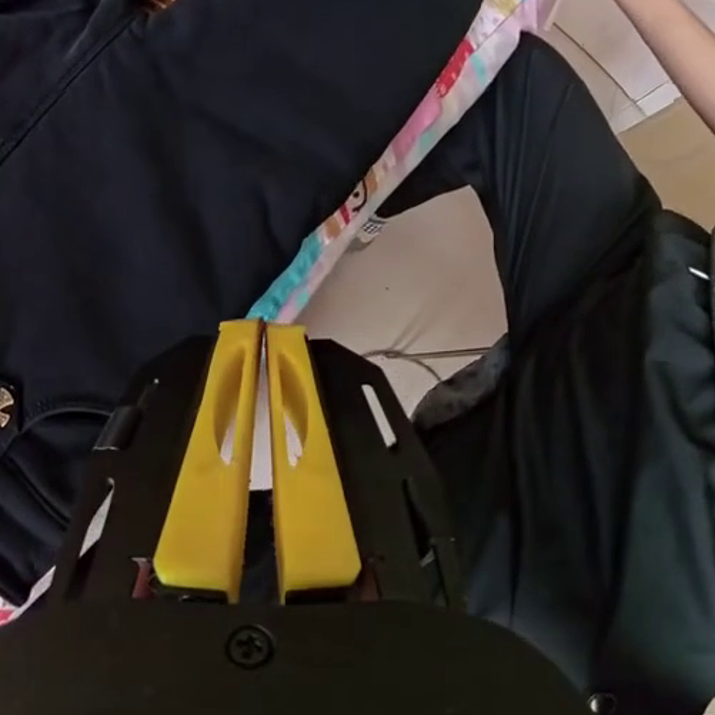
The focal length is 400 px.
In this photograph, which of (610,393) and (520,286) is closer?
(610,393)

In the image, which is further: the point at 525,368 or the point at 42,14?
the point at 525,368

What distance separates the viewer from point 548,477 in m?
0.355

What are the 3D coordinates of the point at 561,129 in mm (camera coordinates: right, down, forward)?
(297, -302, 476)

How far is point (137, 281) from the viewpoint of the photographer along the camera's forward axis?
23.8 cm

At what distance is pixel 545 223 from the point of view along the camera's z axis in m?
0.491

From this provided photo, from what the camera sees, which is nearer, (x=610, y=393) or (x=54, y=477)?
(x=54, y=477)

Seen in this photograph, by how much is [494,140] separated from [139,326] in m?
0.566

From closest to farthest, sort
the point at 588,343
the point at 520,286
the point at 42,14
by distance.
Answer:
the point at 42,14
the point at 588,343
the point at 520,286

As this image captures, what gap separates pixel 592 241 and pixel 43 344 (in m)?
0.574

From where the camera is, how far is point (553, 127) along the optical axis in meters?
0.481

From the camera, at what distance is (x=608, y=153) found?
1.499 ft

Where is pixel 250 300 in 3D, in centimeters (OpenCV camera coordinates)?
(-8.0, -4.3, 29.4)

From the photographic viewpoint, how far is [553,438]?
370 mm

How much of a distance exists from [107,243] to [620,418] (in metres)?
0.417

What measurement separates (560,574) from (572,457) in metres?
0.102

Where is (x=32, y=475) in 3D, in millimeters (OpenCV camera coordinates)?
(-207, 82, 198)

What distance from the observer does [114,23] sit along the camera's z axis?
0.660 feet

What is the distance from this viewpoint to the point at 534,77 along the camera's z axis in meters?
0.488

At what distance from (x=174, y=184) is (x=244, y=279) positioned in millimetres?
86

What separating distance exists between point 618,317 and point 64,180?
0.476m

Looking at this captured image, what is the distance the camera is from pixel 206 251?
0.864ft

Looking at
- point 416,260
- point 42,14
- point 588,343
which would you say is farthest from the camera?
point 416,260
